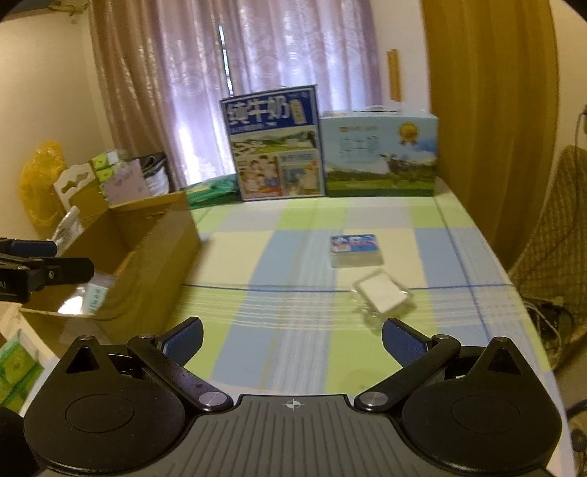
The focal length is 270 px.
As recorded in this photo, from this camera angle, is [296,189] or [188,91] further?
[188,91]

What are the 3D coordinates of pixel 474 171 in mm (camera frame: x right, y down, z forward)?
(557, -249, 679)

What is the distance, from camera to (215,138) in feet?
5.154

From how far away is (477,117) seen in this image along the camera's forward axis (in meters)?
0.581

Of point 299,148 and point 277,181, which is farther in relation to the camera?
point 277,181

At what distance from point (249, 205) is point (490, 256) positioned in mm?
575

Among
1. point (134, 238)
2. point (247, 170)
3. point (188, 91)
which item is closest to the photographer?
point (134, 238)

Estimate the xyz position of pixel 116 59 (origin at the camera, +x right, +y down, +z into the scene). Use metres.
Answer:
(-1.220, -1.341, 1.239)

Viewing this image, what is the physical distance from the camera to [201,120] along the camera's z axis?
150.6 centimetres

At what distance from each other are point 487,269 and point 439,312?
15.0cm

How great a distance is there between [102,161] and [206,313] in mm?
1377

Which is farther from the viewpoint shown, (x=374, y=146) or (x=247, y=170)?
(x=247, y=170)

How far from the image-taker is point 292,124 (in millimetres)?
580

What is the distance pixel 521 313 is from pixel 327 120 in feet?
1.773

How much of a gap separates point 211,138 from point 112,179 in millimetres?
712

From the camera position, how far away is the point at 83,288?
356 millimetres

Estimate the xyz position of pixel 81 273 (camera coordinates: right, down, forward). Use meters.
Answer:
(-0.149, 0.014, 0.151)

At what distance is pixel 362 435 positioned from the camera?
4.5cm

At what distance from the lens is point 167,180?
1.581 meters

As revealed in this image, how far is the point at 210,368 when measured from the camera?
1.074 ft

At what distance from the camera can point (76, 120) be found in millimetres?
1329

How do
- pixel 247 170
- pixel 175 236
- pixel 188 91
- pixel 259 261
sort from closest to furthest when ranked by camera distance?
pixel 175 236 → pixel 259 261 → pixel 247 170 → pixel 188 91

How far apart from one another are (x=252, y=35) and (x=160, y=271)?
4.768 feet
